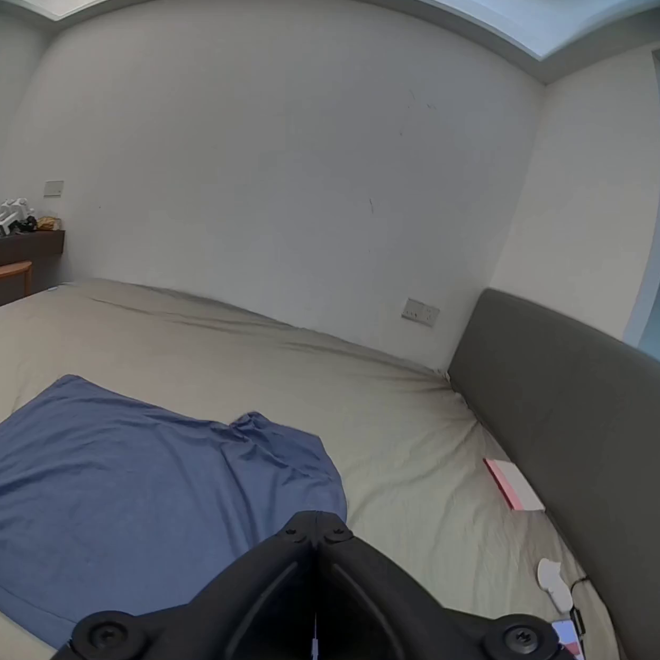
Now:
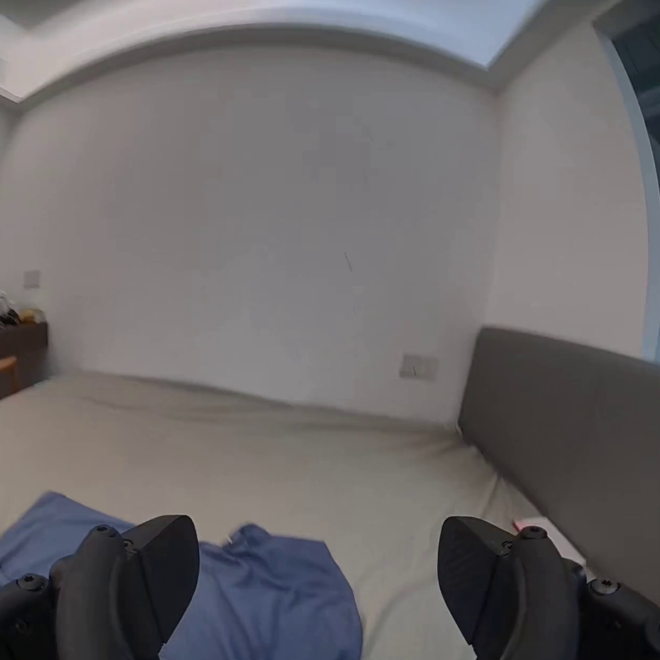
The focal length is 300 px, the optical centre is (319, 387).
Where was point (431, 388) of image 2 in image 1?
[428, 334]
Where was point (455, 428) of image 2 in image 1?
[444, 375]
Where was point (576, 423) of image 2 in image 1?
[554, 384]
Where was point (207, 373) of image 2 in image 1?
[220, 289]
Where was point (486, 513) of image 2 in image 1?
[461, 446]
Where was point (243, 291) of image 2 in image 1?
[266, 215]
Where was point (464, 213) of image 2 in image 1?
[488, 181]
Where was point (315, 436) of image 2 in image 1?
[316, 356]
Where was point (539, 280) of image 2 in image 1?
[545, 255]
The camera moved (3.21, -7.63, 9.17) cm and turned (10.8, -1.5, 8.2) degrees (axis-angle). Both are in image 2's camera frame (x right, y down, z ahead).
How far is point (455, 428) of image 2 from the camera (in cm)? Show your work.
Same point in image 1: (444, 375)
Lens distortion: too large to triangulate
Depth by eye ≈ 133.8 cm
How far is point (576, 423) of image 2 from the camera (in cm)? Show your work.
Same point in image 1: (554, 384)
Lens distortion: too large to triangulate
Depth by eye ≈ 62.7 cm
